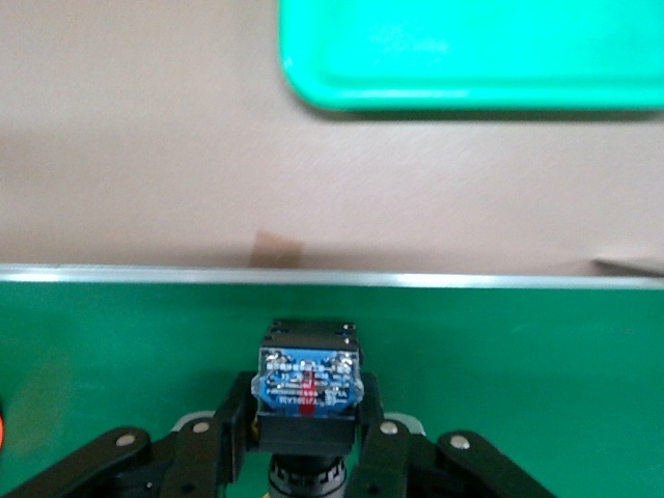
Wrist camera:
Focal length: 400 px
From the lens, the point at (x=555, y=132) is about 230mm away.
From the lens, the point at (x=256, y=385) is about 135mm away.
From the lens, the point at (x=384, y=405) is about 178mm away.
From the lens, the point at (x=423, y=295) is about 172mm away.
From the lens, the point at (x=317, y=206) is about 239mm away.
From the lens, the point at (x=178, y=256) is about 245mm away.
